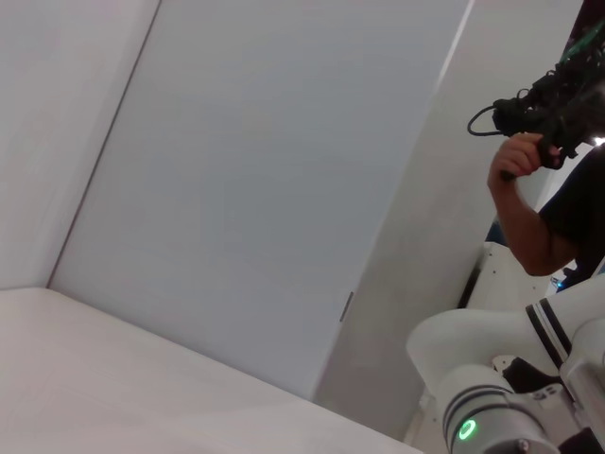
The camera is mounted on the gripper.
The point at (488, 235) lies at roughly 1.71 m from the camera.
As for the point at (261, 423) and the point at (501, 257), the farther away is the point at (501, 257).
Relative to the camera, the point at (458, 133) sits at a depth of 1.63 m.
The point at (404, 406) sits 1.64 m from the camera.
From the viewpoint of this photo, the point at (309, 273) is 0.75 m away.
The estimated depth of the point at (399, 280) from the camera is 1.63 m.
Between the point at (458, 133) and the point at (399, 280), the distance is 0.44 m.
